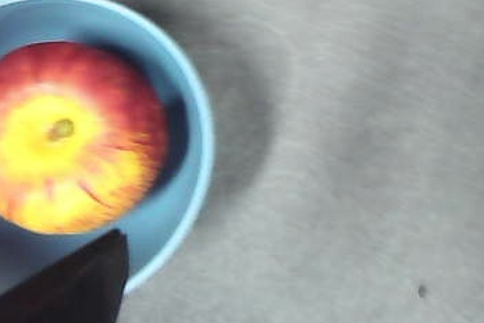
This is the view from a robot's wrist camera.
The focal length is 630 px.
Input: Determine the left-right offset of the apple at column 63, row 135 from the fingertips. I need it in metres. Leave out the unit. Use signs: + is right.
Output: -0.092
Input: Please estimate the fingertips' distance from the blue bowl at column 181, row 184. I need it in metres. Leave out the unit.
Output: 0.148
